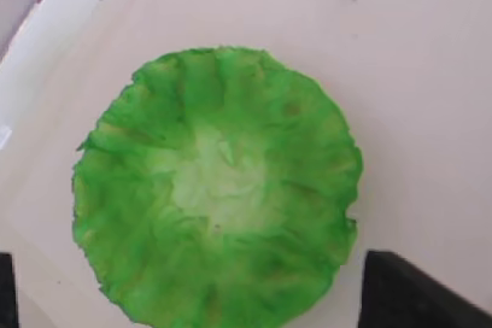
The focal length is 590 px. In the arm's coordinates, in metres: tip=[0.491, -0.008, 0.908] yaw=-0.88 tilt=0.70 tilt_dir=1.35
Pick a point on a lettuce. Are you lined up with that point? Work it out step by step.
Lettuce: at (218, 194)
Going straight down, the gripper lands at: (312, 280)
Gap right in the picture: about -0.038 m
Gap up in the picture: about 0.033 m
Picture right, in the arm's axes = (cos(yaw), sin(yaw)) = (cos(-0.88), sin(-0.88)) = (0.637, -0.771)
Picture up, in the arm's axes = (-sin(yaw), cos(yaw)) = (0.771, 0.637)
Move = gap right * picture right + gap up * picture up = -0.038 * (0.637, -0.771) + 0.033 * (0.771, 0.637) = (0.001, 0.050) m
New position = tip + move = (0.491, -0.008) + (0.001, 0.050) = (0.492, 0.042) m
Distance to move = sqrt(0.001^2 + 0.050^2) = 0.050 m
Lined up (within 0.02 m)? 0.050 >= 0.02, so no
